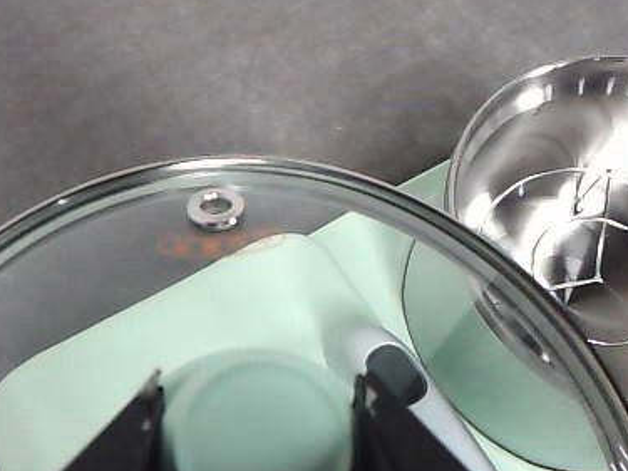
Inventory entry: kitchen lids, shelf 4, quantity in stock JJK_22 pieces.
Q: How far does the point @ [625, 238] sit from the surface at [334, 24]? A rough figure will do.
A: 24 centimeters
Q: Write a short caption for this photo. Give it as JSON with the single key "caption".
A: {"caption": "A clear lid in front of the camera, with a shiny metal bowl to the right"}
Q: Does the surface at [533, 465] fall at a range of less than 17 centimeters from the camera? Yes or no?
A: No
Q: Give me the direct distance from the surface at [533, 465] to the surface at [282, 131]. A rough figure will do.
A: 23 centimeters
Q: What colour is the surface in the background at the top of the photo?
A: Grey
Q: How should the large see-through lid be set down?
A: Lower it slowly and keep it level so that its rim doesn't knock against anything.
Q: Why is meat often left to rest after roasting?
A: Resting lets the juices settle, so less of them runs out when the meat is cut.
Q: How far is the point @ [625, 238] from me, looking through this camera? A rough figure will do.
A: 37 centimeters
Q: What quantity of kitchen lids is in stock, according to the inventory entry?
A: JJK_22 pieces
